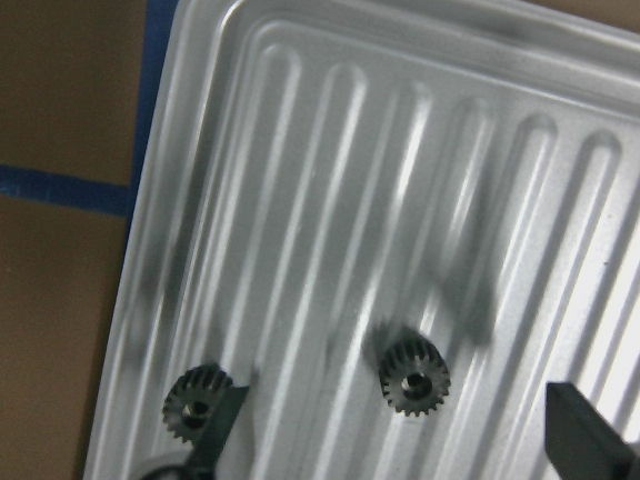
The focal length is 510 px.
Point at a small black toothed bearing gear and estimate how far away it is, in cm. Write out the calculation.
Pixel: (416, 382)
Edges: (396, 343), (429, 410)
Size in pixels = √((429 − 396)² + (410 − 343)²) = 75 px
True size ≈ 2.2 cm
Depth = focal length × true size ÷ size in pixels = 510 × 2.2 ÷ 75 = 15.0 cm
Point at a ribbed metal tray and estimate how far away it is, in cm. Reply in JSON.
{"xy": [391, 149], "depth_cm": 15.7}
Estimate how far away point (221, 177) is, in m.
0.159
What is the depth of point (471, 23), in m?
0.149
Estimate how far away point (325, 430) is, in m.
0.172
